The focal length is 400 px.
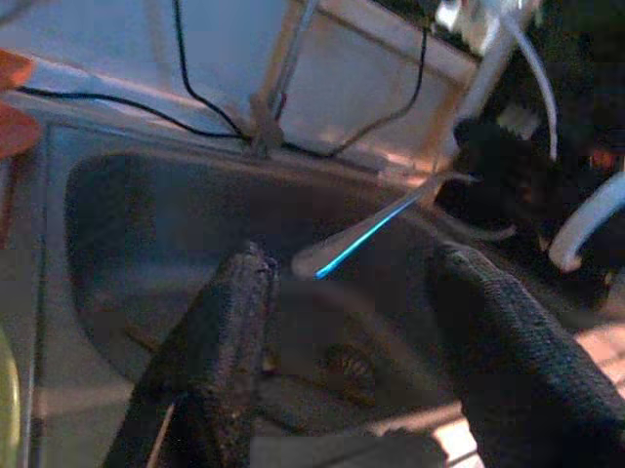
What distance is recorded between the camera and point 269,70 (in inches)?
20.36

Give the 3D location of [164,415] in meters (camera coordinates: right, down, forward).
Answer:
(-0.022, 0.026, 0.058)

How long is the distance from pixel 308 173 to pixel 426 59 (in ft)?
0.865

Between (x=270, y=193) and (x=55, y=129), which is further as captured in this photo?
(x=270, y=193)

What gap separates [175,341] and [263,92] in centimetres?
51.1

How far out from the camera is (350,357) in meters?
0.534

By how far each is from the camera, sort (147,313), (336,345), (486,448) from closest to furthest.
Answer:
(486,448) → (147,313) → (336,345)

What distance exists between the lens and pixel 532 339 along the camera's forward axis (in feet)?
0.212

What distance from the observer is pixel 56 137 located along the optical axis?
35.4 cm

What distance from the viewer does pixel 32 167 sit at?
0.999 feet

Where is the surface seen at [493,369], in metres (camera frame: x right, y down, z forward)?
(0.031, 0.023, 0.068)

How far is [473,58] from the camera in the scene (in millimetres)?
644

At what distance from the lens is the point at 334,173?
0.602 m

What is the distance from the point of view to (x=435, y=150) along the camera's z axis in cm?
75.6

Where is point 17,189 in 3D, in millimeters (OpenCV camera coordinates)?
(-207, -33, 275)

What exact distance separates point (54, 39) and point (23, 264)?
299 mm

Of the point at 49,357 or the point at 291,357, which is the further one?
the point at 291,357

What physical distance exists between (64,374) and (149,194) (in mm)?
279

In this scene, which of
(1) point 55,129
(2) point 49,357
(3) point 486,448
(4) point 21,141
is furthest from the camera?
(1) point 55,129

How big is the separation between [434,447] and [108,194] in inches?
13.84

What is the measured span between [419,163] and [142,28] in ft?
1.697

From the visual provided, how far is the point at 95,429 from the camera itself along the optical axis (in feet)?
0.534

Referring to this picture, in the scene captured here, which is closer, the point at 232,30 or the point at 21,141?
the point at 21,141
